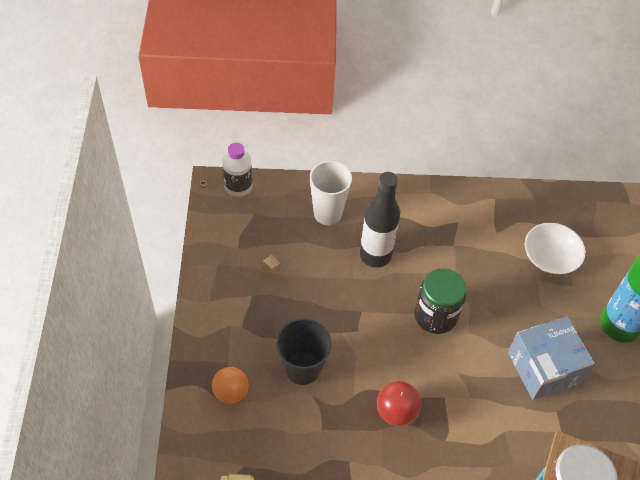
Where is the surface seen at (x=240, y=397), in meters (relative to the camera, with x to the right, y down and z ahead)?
(-0.130, 0.257, 1.443)

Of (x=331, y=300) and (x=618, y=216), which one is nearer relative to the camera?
(x=331, y=300)

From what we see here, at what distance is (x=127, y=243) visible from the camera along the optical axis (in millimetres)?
1878

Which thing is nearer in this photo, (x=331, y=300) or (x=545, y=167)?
(x=331, y=300)

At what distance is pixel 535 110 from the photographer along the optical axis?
9.022ft

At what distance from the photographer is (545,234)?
1665mm

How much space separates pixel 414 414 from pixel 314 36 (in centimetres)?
145.7

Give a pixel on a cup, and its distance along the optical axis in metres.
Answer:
(303, 350), 1.519 metres

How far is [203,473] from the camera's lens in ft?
4.61

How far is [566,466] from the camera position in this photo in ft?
4.00

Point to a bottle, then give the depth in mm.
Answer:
(237, 170), 1635 mm

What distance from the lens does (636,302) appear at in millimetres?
1454

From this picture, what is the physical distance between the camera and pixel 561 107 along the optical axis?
2.76 metres

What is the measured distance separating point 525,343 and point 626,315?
18.4cm

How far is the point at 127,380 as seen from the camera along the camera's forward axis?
6.345ft

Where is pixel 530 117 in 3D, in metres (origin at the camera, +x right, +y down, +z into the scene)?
(0.650, -0.378, 2.733)

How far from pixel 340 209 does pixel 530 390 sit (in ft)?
1.53

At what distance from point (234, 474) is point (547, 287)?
0.66m

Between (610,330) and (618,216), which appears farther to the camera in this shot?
(618,216)
